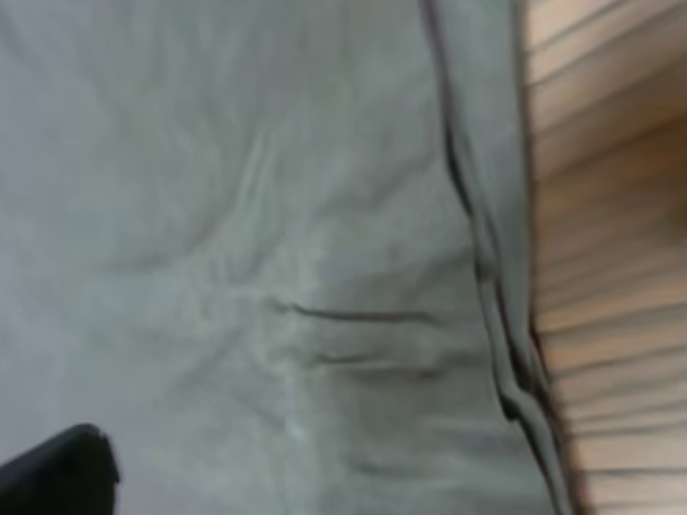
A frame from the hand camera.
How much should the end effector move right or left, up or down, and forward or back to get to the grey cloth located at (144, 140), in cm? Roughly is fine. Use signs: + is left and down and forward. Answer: 7, -2, 10
